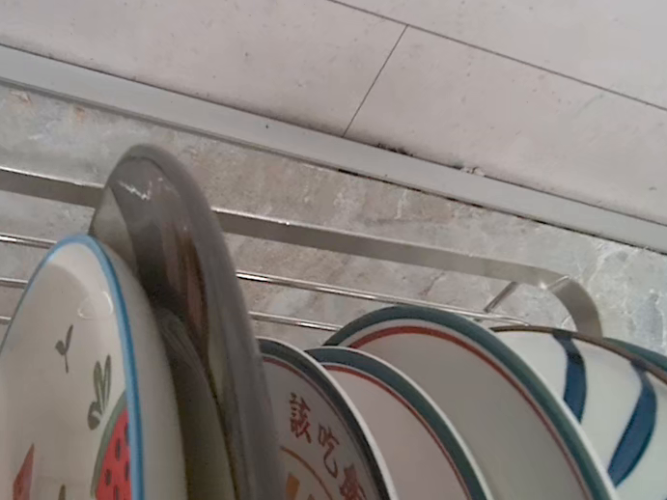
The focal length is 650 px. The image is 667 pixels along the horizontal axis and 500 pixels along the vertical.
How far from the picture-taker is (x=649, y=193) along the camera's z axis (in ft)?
1.641

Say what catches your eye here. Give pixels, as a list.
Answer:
- dark plate (178, 242)

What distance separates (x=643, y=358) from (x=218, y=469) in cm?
15.1

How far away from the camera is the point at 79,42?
1.256 ft

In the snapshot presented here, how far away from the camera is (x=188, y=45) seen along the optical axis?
15.24 inches

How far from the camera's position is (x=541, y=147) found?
1.508 ft

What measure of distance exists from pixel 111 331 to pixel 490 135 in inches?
14.23

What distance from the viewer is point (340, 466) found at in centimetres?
16.6

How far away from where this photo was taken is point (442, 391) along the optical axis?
0.628ft

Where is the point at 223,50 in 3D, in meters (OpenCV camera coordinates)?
(-0.067, -0.105, 0.389)

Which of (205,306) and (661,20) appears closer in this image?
(205,306)

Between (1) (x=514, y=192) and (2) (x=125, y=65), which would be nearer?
(2) (x=125, y=65)

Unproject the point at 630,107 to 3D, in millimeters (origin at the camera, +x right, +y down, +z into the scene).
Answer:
(176, -76, 428)

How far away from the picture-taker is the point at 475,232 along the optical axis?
16.87 inches

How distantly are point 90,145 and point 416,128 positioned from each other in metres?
0.208

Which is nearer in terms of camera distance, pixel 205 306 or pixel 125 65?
pixel 205 306

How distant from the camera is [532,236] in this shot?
1.458ft

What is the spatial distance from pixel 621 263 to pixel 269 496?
0.435 meters
